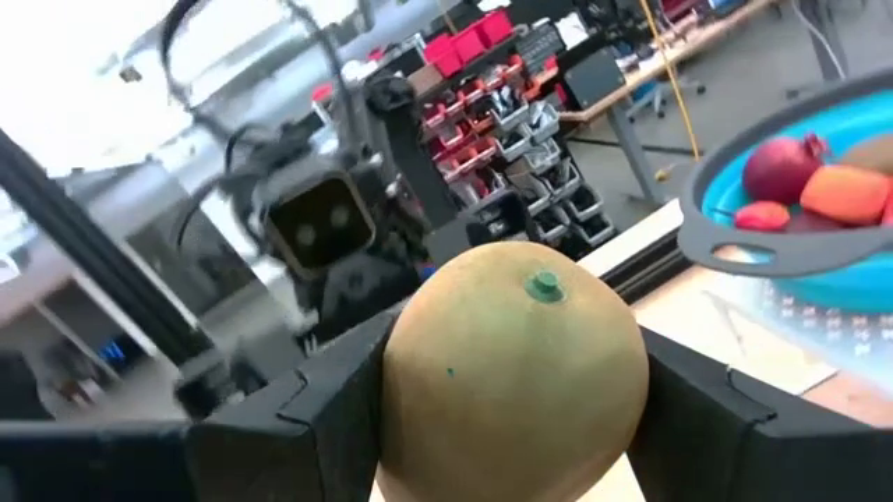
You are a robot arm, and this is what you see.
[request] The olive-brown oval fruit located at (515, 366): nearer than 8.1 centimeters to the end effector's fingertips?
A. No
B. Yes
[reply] B.
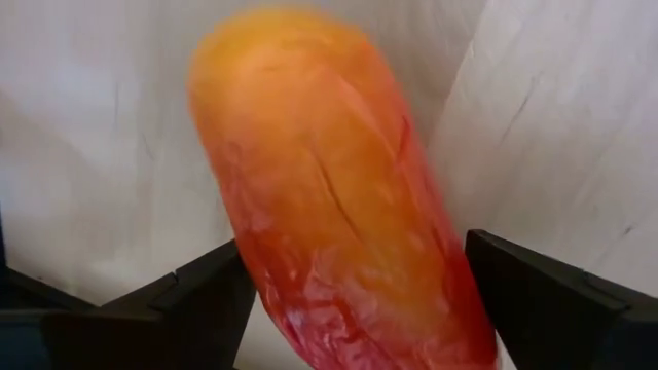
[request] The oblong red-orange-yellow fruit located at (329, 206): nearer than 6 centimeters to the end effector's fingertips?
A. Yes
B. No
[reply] A.
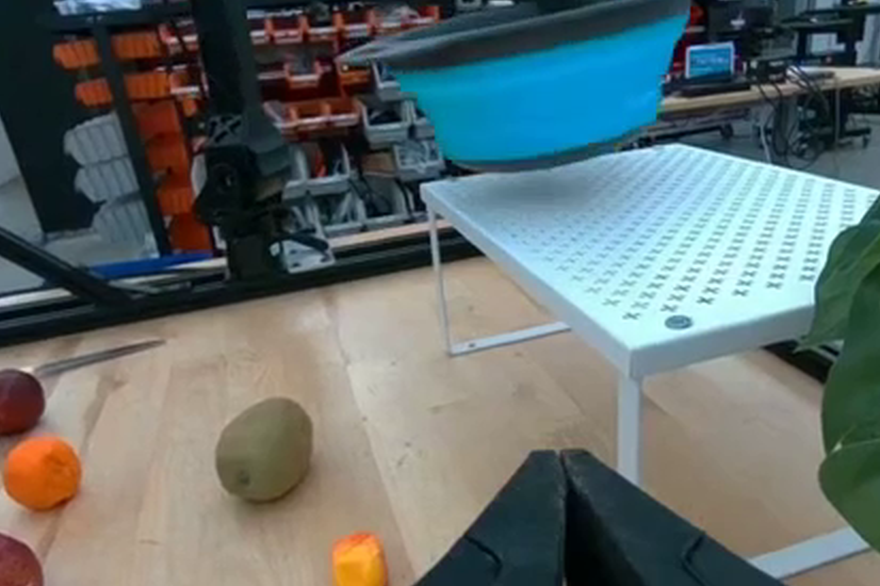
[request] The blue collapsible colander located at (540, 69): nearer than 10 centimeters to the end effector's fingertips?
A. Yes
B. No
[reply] B.
